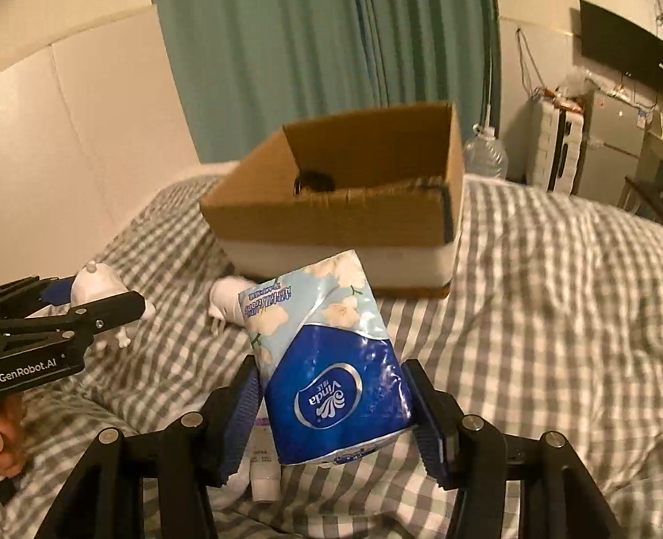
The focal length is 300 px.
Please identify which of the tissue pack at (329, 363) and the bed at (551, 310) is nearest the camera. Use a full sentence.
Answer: Between the tissue pack at (329, 363) and the bed at (551, 310), the one that comes first in depth is the tissue pack.
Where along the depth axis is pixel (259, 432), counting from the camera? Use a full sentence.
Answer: The camera depth at pixel (259, 432) is 186 mm.
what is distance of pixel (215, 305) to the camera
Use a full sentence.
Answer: Looking through the camera, pixel (215, 305) is about 270 mm away.
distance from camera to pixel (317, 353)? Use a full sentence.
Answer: From the look of it, pixel (317, 353) is 97 mm from the camera.
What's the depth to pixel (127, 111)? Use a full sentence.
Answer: The camera sees pixel (127, 111) at a depth of 542 mm.
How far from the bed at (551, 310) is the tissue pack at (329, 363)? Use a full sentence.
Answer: The distance of the tissue pack at (329, 363) from the bed at (551, 310) is about 198 mm.
